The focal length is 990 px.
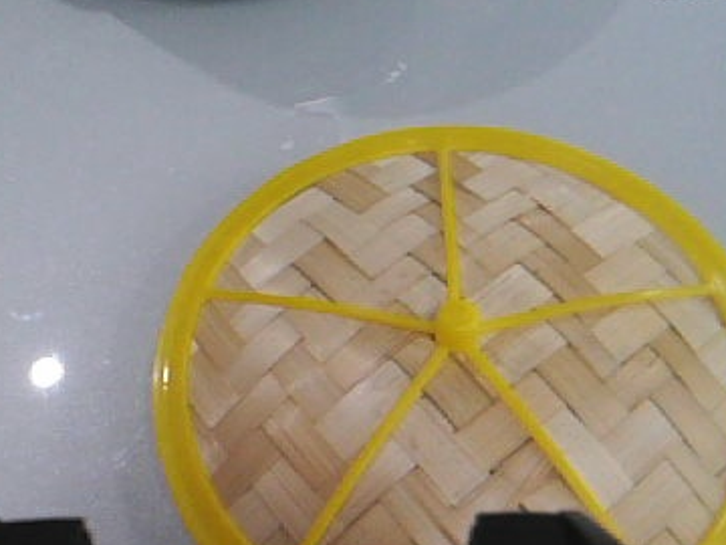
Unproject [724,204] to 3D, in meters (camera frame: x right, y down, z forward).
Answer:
(0.144, -0.026, 0.421)

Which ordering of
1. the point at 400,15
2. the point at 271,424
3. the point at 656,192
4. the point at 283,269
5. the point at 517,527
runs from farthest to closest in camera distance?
the point at 400,15
the point at 656,192
the point at 283,269
the point at 271,424
the point at 517,527

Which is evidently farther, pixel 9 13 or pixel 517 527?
pixel 9 13

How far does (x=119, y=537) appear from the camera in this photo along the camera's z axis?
34.7 centimetres

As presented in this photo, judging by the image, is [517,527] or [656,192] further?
[656,192]

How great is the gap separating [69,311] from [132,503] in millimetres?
89

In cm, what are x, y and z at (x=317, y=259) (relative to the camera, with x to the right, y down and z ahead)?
(-1.7, -0.5, 37.2)

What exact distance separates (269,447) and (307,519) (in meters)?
0.03

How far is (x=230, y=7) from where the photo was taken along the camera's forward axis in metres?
0.49

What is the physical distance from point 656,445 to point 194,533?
155 mm

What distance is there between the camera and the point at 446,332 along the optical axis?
33.9 cm

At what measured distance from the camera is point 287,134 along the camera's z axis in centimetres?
44.6

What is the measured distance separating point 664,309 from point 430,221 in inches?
3.45

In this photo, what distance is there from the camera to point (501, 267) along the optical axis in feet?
1.19

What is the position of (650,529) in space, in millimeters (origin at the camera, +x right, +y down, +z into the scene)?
(90, 81, 322)

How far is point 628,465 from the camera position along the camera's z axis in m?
0.33

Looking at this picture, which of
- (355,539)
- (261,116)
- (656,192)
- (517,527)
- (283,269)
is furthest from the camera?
(261,116)

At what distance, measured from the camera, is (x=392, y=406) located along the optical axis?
332mm

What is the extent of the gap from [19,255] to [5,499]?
10.9 centimetres

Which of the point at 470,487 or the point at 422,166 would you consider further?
the point at 422,166

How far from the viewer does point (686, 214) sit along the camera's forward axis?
394mm

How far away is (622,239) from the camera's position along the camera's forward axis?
14.97 inches

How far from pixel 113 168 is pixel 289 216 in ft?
0.32
